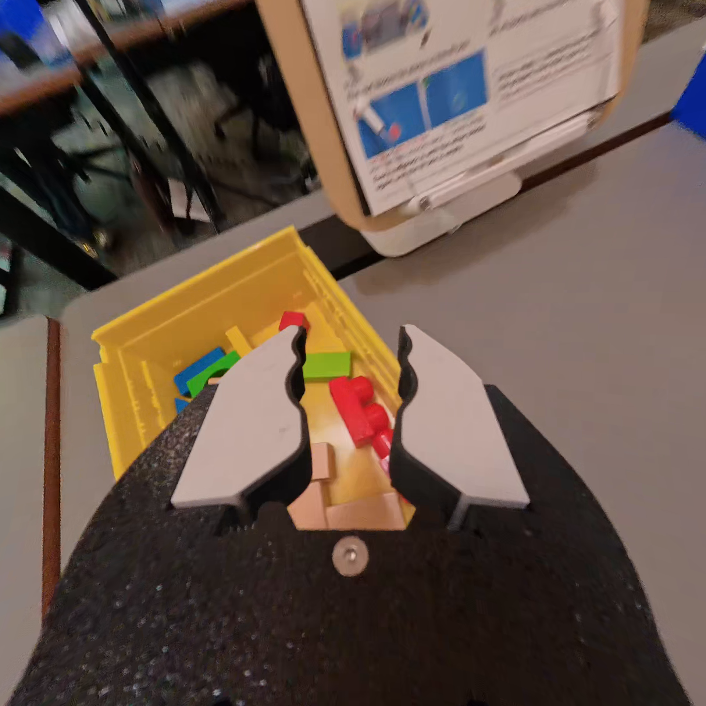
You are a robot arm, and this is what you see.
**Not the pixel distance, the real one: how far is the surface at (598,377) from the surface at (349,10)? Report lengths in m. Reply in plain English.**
I get 0.363 m.

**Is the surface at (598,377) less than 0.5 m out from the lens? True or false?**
True.

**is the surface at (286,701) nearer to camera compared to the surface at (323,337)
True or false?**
True.

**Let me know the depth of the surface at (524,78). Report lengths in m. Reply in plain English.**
I'd say 0.263 m.

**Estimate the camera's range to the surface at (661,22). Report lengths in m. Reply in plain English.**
1.829 m.

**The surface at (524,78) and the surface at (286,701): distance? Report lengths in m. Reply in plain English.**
Just about 0.399 m.

